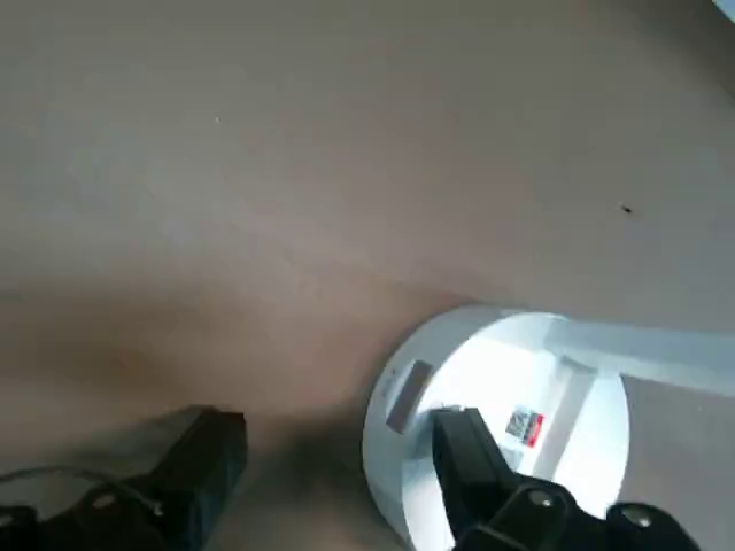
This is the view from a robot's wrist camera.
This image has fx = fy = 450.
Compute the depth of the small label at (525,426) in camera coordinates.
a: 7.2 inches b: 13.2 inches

a

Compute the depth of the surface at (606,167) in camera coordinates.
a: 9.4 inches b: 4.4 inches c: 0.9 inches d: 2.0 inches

a

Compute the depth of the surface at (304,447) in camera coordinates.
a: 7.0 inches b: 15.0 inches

a

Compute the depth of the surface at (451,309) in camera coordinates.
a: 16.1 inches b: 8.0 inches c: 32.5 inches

b

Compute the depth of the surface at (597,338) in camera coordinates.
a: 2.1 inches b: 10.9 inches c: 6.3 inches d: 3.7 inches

c

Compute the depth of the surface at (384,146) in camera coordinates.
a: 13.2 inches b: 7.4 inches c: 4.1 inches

b

